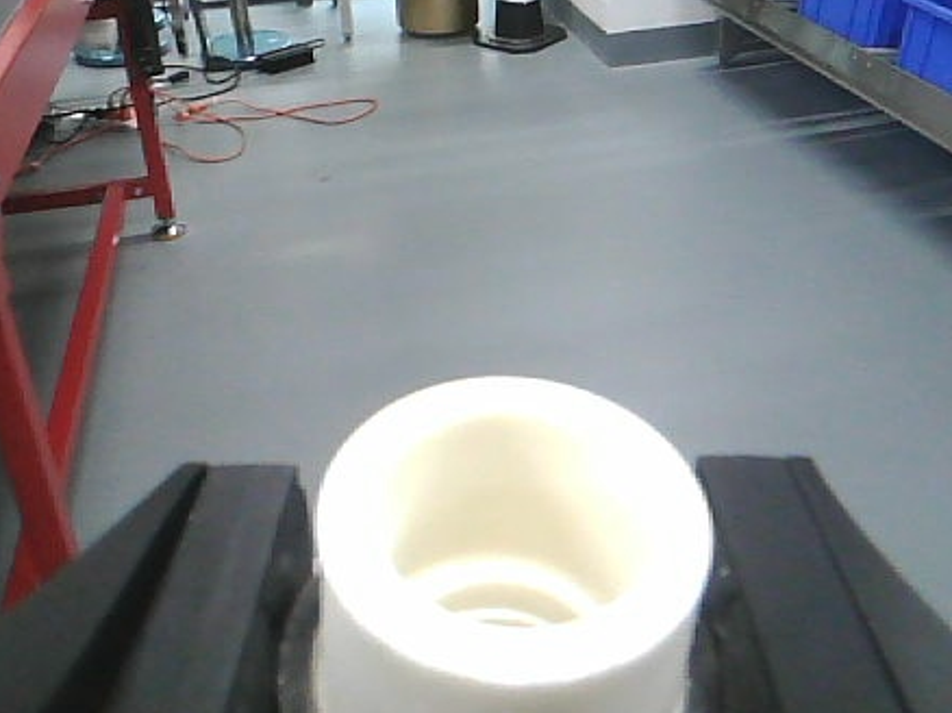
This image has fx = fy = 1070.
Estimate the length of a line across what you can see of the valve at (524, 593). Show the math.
Physical size ≈ 3.3 cm
Edges: (314, 568), (698, 614)
Size in the image = √((698 - 314)² + (614 - 568)²) = 387 px
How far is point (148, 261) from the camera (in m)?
2.34
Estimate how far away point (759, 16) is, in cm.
273.9
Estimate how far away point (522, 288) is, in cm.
220.3
